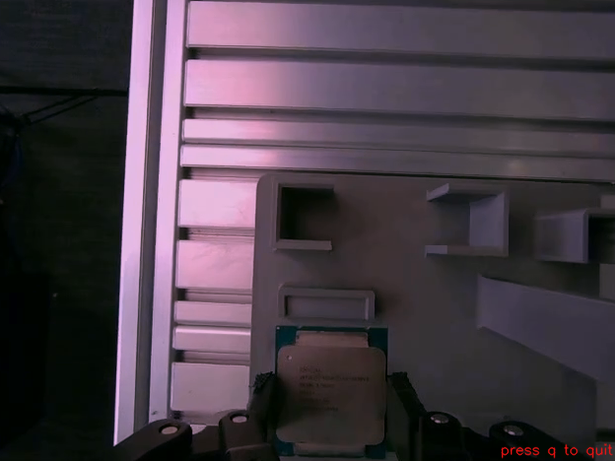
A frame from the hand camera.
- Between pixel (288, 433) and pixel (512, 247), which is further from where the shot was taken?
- Pixel (512, 247).
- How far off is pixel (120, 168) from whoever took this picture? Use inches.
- 42.9 inches.
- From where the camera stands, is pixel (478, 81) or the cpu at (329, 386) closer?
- The cpu at (329, 386).
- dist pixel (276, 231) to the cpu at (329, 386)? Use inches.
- 3.3 inches.
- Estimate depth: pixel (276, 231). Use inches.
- 8.1 inches.
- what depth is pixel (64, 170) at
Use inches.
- 43.0 inches.
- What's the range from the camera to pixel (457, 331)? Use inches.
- 9.6 inches.
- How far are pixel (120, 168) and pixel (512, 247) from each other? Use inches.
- 42.7 inches.
